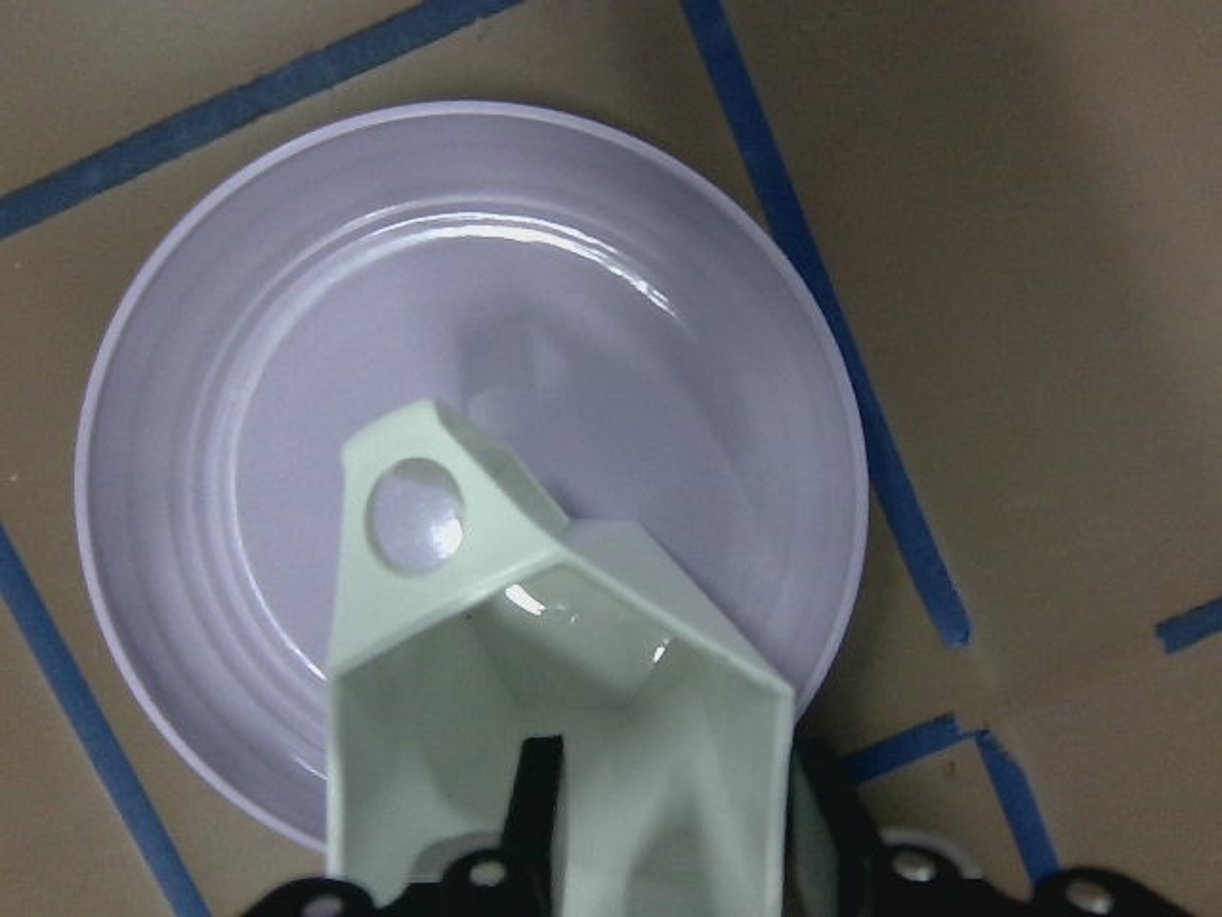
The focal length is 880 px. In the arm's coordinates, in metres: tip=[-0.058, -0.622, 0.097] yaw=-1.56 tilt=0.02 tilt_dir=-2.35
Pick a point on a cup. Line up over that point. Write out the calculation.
Cup: at (552, 709)
Spot straight below the gripper: (664, 668)
Error right in the image ≈ -0.028 m
Error up in the image ≈ -0.013 m
Image right, in the arm's axes = (cos(yaw), sin(yaw)) = (cos(-1.56), sin(-1.56)) = (0.011, -1.000)
Image up, in the arm's axes = (-sin(yaw), cos(yaw)) = (1.000, 0.011)
Move = error right * image right + error up * image up = -0.028 * (0.011, -1.000) + (-0.013) * (1.000, 0.011) = (-0.013, 0.028) m
Goal = tip + move = (-0.058, -0.622) + (-0.013, 0.028) = (-0.071, -0.594) m
Distance to move = sqrt((-0.013)^2 + 0.028^2) = 0.031 m
Lined up to begin with (within 0.02 m)? 0.031 >= 0.02, so no
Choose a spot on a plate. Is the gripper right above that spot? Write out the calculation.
Plate: at (571, 285)
Spot straight below the gripper: (664, 668)
Error right in the image ≈ -0.023 m
Error up in the image ≈ 0.095 m
Image right, in the arm's axes = (cos(yaw), sin(yaw)) = (cos(-1.56), sin(-1.56)) = (0.011, -1.000)
Image up, in the arm's axes = (-sin(yaw), cos(yaw)) = (1.000, 0.011)
Move = error right * image right + error up * image up = -0.023 * (0.011, -1.000) + 0.095 * (1.000, 0.011) = (0.095, 0.024) m
Goal = tip + move = (-0.058, -0.622) + (0.095, 0.024) = (0.037, -0.598) m
Distance to move = sqrt(0.095^2 + 0.024^2) = 0.098 m
Lined up (within 0.02 m)? 0.098 >= 0.02, so no
